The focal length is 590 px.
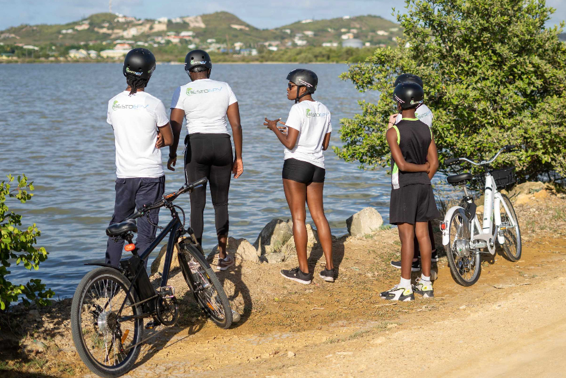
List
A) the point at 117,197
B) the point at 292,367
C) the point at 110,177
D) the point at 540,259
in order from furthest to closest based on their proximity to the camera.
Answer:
the point at 110,177 → the point at 540,259 → the point at 117,197 → the point at 292,367

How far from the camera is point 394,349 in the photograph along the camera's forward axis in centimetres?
469

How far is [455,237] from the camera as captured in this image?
6403mm

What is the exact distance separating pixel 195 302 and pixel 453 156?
18.1ft

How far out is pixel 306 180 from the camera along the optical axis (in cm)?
622

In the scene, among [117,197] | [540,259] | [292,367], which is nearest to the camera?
[292,367]

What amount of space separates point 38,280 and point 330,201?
933 cm

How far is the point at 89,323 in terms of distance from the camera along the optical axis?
4.50 m

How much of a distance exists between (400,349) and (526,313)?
147cm

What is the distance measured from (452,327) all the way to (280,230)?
11.9 ft

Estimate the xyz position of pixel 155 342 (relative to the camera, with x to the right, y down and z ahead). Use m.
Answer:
(-1.11, 1.33, 5.16)

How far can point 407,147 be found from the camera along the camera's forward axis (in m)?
5.82

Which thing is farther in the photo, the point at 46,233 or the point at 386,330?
the point at 46,233

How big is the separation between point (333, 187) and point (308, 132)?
892 cm

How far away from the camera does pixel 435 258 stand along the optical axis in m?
7.13

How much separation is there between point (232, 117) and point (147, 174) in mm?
1306

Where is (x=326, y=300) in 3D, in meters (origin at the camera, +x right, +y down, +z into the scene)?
(0.46, 1.17, 6.19)

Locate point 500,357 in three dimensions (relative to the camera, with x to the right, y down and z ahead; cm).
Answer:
(164, 127, 443)

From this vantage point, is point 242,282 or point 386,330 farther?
point 242,282

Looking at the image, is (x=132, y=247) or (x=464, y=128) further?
(x=464, y=128)

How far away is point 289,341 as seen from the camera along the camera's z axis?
5.19 m

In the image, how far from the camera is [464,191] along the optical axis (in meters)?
6.61

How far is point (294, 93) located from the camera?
6.15 meters
